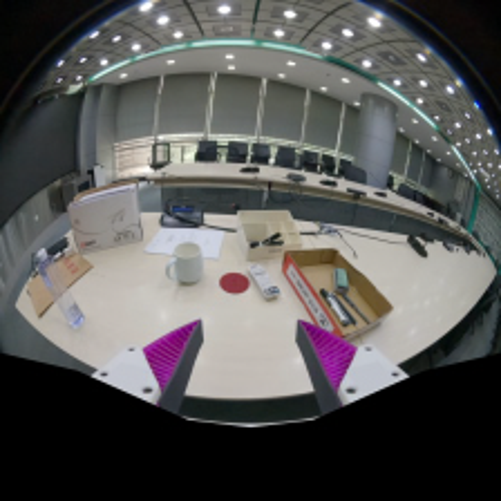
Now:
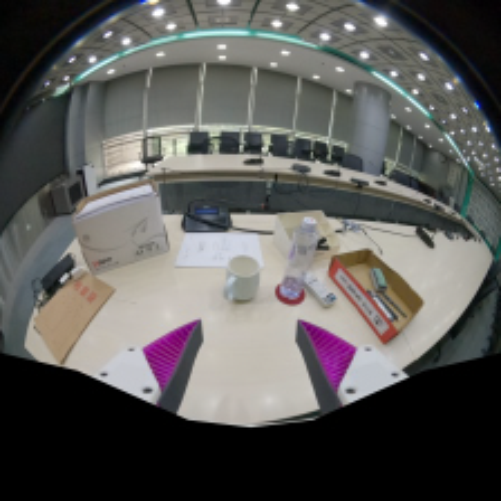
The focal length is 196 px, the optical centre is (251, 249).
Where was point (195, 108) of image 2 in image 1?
[205, 117]
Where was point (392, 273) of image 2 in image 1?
[358, 275]
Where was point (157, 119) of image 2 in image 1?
[168, 126]
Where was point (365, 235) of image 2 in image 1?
[341, 239]
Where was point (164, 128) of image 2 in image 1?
[174, 135]
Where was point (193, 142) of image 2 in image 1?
[201, 150]
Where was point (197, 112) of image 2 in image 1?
[207, 121]
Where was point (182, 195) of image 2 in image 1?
[181, 200]
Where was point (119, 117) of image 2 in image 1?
[131, 121]
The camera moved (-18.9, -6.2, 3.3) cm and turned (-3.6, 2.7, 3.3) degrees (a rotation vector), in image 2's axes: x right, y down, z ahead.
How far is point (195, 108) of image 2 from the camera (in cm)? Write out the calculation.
Same point in image 1: (205, 117)
Lens distortion: too large to triangulate
Depth ≈ 381.4 cm
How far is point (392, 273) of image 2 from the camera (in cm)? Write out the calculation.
Same point in image 1: (358, 275)
Lens distortion: too large to triangulate
Depth ≈ 58.5 cm
